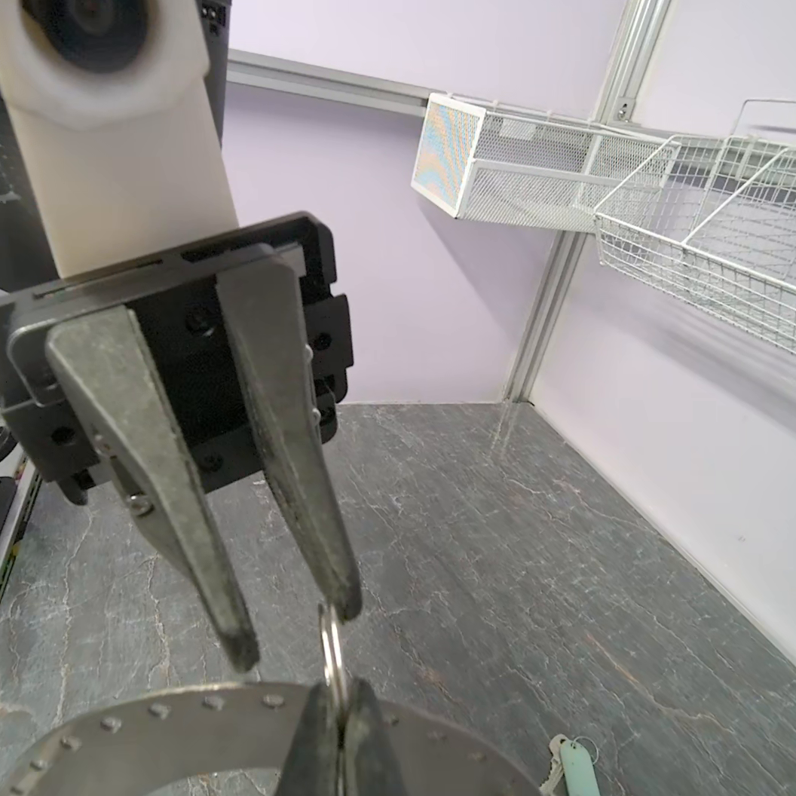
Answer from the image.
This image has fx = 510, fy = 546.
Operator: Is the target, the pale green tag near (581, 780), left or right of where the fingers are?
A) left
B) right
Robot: B) right
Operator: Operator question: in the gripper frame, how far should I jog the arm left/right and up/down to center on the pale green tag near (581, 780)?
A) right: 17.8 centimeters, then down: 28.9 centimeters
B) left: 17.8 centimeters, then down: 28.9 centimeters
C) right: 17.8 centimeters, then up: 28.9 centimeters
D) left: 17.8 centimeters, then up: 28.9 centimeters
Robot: A) right: 17.8 centimeters, then down: 28.9 centimeters
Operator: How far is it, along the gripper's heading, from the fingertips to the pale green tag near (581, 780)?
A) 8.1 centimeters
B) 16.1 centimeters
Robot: B) 16.1 centimeters
